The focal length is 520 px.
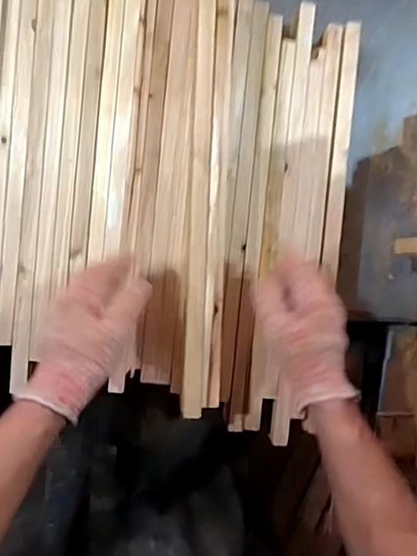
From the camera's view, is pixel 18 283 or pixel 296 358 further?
pixel 18 283

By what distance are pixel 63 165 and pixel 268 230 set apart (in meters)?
0.253

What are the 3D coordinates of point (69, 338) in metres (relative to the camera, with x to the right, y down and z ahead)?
(-0.125, 0.054, 0.483)

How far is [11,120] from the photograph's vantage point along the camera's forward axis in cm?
60.0

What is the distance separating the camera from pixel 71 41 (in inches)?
23.95

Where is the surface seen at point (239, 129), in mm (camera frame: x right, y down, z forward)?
(39, -180, 621)

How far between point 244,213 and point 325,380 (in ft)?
0.742

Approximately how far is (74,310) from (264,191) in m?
0.273

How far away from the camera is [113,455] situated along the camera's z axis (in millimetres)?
718

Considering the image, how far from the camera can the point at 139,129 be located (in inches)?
24.32

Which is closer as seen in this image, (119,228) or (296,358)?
(296,358)

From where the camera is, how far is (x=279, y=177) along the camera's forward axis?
627mm

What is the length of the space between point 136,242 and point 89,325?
0.523ft

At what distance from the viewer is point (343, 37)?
625 mm

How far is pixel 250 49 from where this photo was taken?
2.029 ft

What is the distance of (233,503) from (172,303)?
255mm

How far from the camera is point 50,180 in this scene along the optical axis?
2.006 feet

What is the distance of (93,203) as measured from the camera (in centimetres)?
61.6

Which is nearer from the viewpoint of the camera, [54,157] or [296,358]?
[296,358]

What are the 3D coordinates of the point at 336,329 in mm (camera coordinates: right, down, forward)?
(130, 50, 521)

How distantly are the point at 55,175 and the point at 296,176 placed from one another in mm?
285
